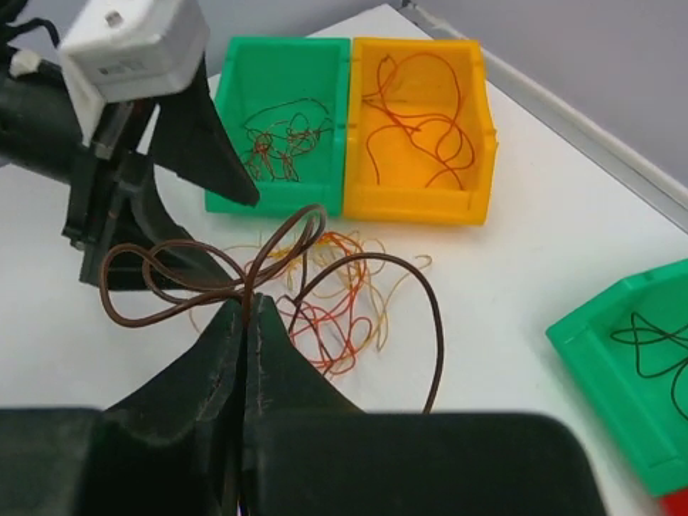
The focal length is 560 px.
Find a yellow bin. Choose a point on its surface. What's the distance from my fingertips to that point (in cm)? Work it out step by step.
Where the fingertips would meet: pixel (250, 310), depth ≈ 14.9 cm
Yellow bin: pixel (420, 130), depth ≈ 56.6 cm
Ahead = object depth - fingertip depth = 56.6 - 14.9 = 41.7 cm
Right of the fingertips ≈ 15.6 cm
Down from the fingertips ≈ -12.7 cm
Distance = sqrt(ahead^2 + right^2 + down^2) = sqrt(41.7^2 + 15.6^2 + (-12.7)^2) = 46.3 cm
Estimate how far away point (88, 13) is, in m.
0.216
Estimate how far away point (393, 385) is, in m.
0.421
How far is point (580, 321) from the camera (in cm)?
38.8
